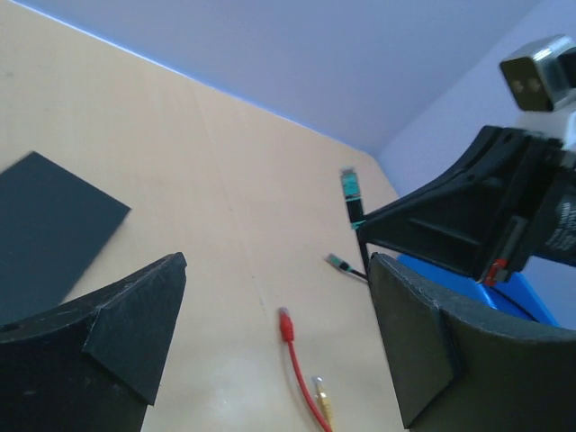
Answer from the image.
Could you estimate how far the point at (245,153) is from the camera? Reply in plain English. In camera coordinates, the point at (245,153) has a depth of 58 centimetres.
Could you estimate how far the point at (340,311) is from the camera? Reply in plain English. In camera coordinates, the point at (340,311) has a depth of 49 centimetres.
Could you estimate how far the point at (112,93) is from the camera? Reply in plain English. In camera coordinates, the point at (112,93) has a depth of 45 centimetres.
Could you estimate how far the point at (103,111) is from the camera? Reply in plain English. In camera coordinates, the point at (103,111) has a depth of 42 centimetres.
Could you estimate how far the point at (402,275) is from the camera? Reply in plain English. In camera coordinates, the point at (402,275) has a depth of 11 centimetres.
